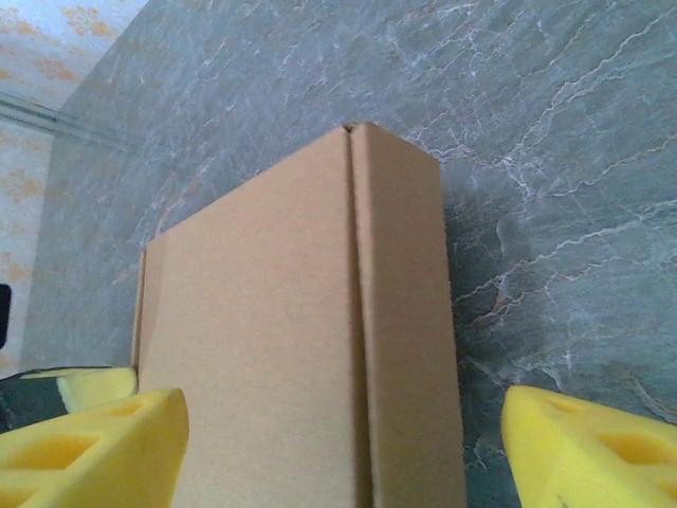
Can you see whether point 436,434 or point 534,21 is farther from the camera? Return JSON.
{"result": "point 534,21"}
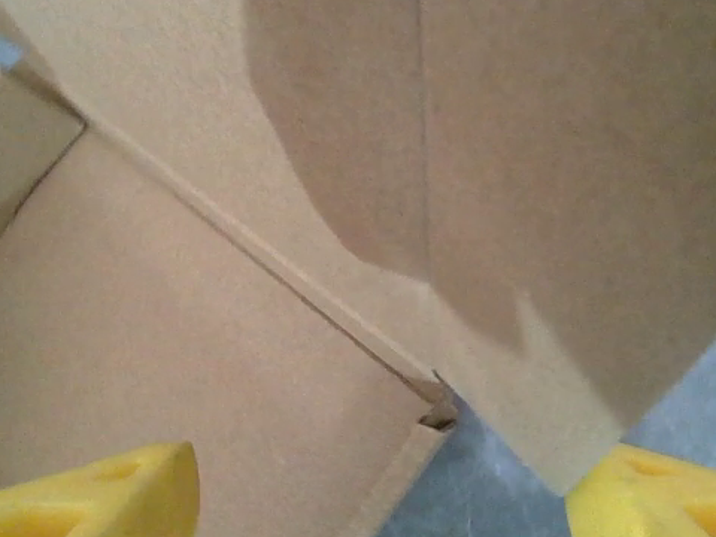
Can you see whether point 254,497 or point 27,336 is farther from the camera? Return JSON.
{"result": "point 27,336"}
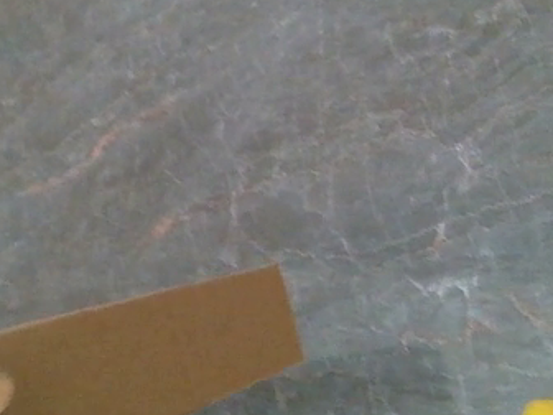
Can you see whether point 502,63 or point 216,228 is farther from the camera? Return JSON.
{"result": "point 216,228"}
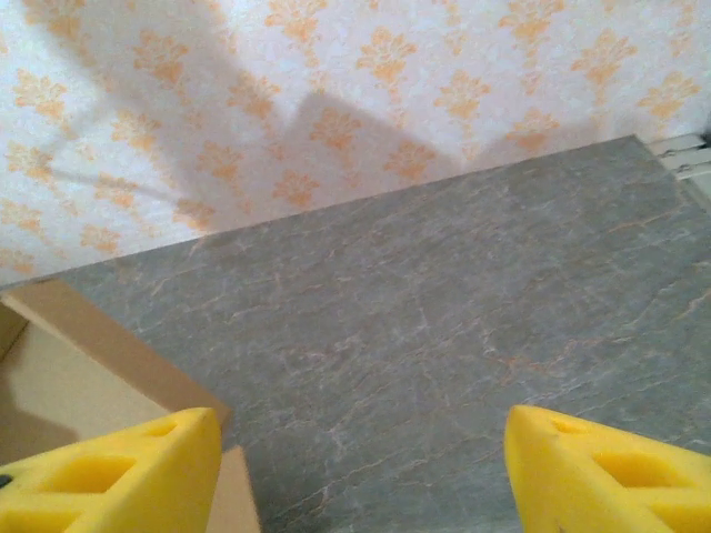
Can you see whether point 77,429 or point 490,60 is farther from the camera? Return JSON.
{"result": "point 490,60"}
